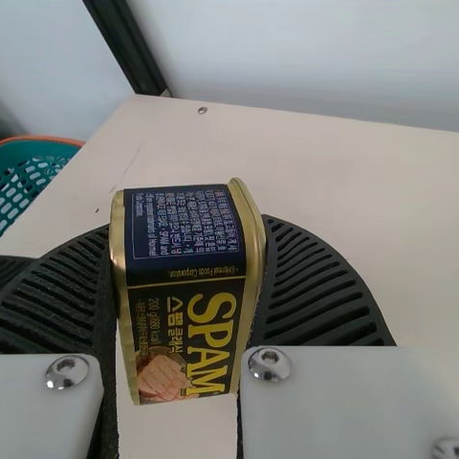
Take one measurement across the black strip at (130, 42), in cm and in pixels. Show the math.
Real span ≈ 5.4 cm
Edge pixels: (113, 52), (143, 35)
Span in the image = √((143 − 113)² + (52 − 35)²) = 34 px
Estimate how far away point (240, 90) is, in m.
0.566
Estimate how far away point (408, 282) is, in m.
0.316
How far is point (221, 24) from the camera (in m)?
0.491
